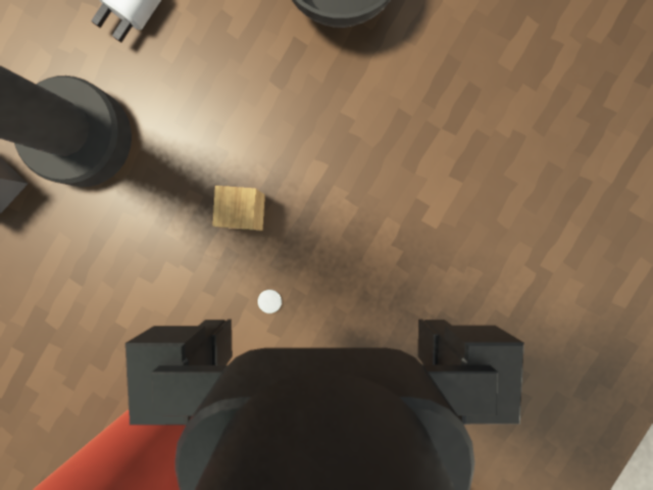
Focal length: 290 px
**Question:** Where along the depth axis is the cube seen at [238, 207], counting from the camera? No need to be exact. Reply in plain English.
**Answer:** The cube seen at [238, 207] lies at roughly 0.23 metres from the camera.

**Question:** Quick one: depth of the plug seen at [128, 11]? No need to be exact. Reply in plain English.
**Answer:** The photo places the plug seen at [128, 11] at a depth of 0.24 metres.

**Question:** How far back from the lens is pixel [622, 190]? No need to be exact. Reply in plain English.
**Answer:** Along the camera's viewing axis, pixel [622, 190] is 0.26 metres out.

**Question:** So how far is the cube seen at [238, 207] from pixel [639, 235]? No need to be exact. Reply in plain English.
**Answer:** The Euclidean distance from the cube seen at [238, 207] to pixel [639, 235] measures 0.34 metres.

**Question:** Could you estimate how far pixel [219, 208] is from the camera? No need to be exact. Reply in plain English.
**Answer:** The camera's distance to pixel [219, 208] comes out to 0.23 metres.

**Question:** Tell me the distance between the camera and the coin seen at [269, 301]. No need to be exact. Reply in plain English.
**Answer:** Looking through the camera, the coin seen at [269, 301] is about 0.26 metres away.

